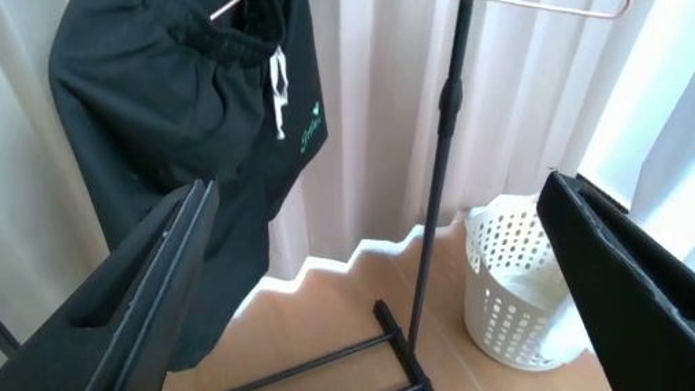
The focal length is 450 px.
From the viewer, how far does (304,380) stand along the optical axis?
1254 millimetres

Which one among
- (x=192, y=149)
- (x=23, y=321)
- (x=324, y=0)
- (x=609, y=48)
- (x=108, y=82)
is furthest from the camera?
(x=609, y=48)

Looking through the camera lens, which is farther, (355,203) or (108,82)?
(355,203)

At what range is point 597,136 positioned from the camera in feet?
5.592

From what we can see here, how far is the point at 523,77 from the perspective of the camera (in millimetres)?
1375

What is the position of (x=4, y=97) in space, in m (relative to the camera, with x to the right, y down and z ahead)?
(-0.655, -0.187, 0.848)

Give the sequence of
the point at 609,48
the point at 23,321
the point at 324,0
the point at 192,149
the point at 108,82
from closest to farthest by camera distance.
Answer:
1. the point at 108,82
2. the point at 192,149
3. the point at 324,0
4. the point at 23,321
5. the point at 609,48

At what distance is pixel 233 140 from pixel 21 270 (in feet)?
3.011

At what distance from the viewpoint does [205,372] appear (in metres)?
1.269

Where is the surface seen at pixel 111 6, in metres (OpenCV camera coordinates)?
(-0.204, -0.164, 0.389)

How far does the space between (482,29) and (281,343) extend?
106.2 cm

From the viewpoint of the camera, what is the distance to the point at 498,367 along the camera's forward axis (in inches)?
50.45

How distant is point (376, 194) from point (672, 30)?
3.372 feet

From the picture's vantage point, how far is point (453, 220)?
5.615 ft

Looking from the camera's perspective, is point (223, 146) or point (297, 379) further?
point (297, 379)

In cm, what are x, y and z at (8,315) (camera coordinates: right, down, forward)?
(-87.5, 31.0, 112.7)

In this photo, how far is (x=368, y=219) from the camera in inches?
60.74

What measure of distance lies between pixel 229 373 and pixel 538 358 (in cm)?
86.0

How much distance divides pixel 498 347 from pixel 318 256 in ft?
2.128

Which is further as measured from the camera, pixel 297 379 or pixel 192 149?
pixel 297 379

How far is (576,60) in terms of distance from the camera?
56.02 inches

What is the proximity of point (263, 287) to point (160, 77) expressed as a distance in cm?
116.0

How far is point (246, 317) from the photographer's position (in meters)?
1.412
